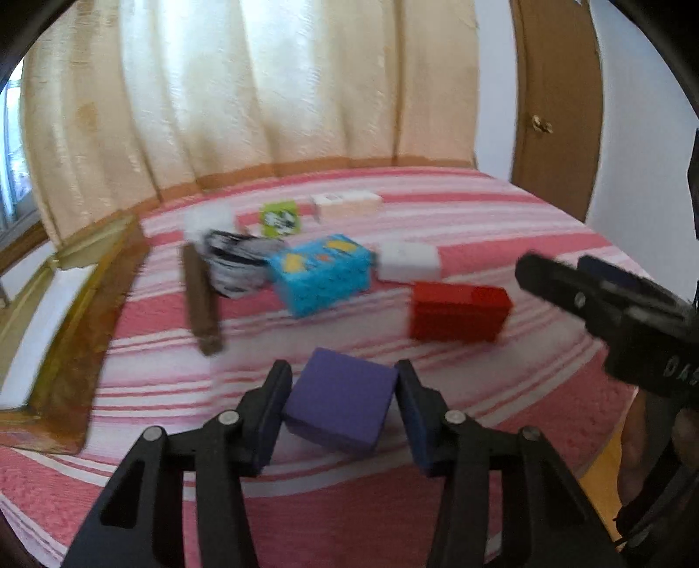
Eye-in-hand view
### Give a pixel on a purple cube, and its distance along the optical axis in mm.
(341,400), 97 mm

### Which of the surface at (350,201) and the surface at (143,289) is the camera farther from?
The surface at (350,201)

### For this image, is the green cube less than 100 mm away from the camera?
No

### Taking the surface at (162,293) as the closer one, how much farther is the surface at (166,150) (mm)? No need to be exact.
153 mm

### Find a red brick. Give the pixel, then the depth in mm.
(459,311), 140 mm

